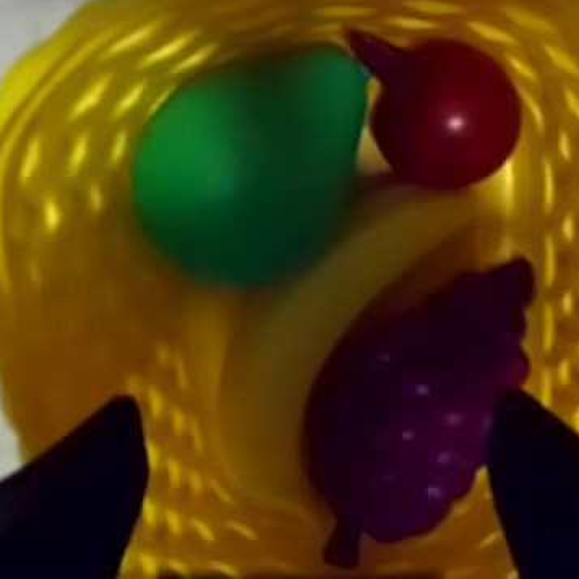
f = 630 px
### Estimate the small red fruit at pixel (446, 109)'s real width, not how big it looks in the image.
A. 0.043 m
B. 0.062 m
A.

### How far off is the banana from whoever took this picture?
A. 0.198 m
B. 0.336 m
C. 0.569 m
A.

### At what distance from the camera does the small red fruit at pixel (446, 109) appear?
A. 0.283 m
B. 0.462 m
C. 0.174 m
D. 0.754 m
C.

